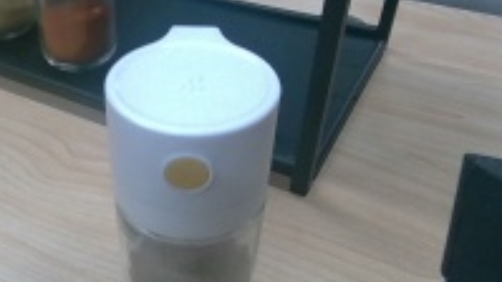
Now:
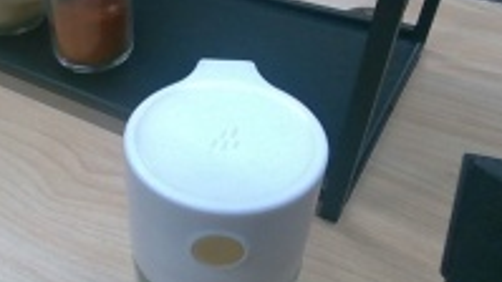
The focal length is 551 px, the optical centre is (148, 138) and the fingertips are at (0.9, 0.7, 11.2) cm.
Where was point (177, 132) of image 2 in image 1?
[152, 78]
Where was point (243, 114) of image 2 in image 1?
[208, 64]
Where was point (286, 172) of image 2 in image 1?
[244, 105]
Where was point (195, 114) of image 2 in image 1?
[167, 65]
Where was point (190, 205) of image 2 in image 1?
[162, 130]
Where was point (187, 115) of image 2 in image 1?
[160, 66]
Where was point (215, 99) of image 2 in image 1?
[185, 54]
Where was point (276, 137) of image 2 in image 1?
[236, 80]
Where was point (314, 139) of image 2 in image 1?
[268, 81]
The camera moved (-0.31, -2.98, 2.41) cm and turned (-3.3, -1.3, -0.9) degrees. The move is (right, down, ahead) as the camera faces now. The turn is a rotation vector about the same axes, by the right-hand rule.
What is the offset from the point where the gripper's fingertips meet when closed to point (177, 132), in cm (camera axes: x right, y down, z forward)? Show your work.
In image 1: (152, 78)
Lens distortion: small
Corrected for the turn = (152, 78) rotated by (3.3, 1.3, 0.9) degrees = (166, 46)
Parallax in y = 46 - 132 = -86 px
Pixels from centre = 46 - 138 = -92 px
Depth = (focal length * move down - pixels from centre * move ahead) / parallax = (551 * (-2.98) - (-92) * 2.41) / (-86) = (-1641.98 - (-221.72)) / (-86) = -1420.26 / (-86) = 16.5 cm
Right of the camera = (x - centre x) * depth / focal length = (177 - 148) * 16.5 / 551 = 0.9 cm
Down from the camera = (y - centre y) * depth / focal length = (132 - 138) * 16.5 / 551 = -0.2 cm
Offset = (right, down, depth) - fingertips = (0.9, -0.2, 16.5) - (0.9, 0.7, 11.2) = (0.0, -0.9, 5.3) cm
Between the fingers? no
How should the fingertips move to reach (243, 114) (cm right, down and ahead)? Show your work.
In image 1: (208, 64)
Lens distortion: small
Corrected for the turn = (208, 64) rotated by (3.3, 1.3, 0.9) degrees = (223, 32)
Parallax in y = 32 - 114 = -82 px
Pixels from centre = 32 - 138 = -106 px
Depth = (focal length * move down - pixels from centre * move ahead) / parallax = (551 * (-2.98) - (-106) * 2.41) / (-82) = (-1641.98 - (-255.46)) / (-82) = -1386.52 / (-82) = 16.9 cm
Right of the camera = (x - centre x) * depth / focal length = (243 - 148) * 16.9 / 551 = 2.9 cm
Down from the camera = (y - centre y) * depth / focal length = (114 - 138) * 16.9 / 551 = -0.7 cm
Offset = (right, down, depth) - fingertips = (2.9, -0.7, 16.9) - (0.9, 0.7, 11.2) = (2.0, -1.4, 5.7) cm
Between the fingers? no
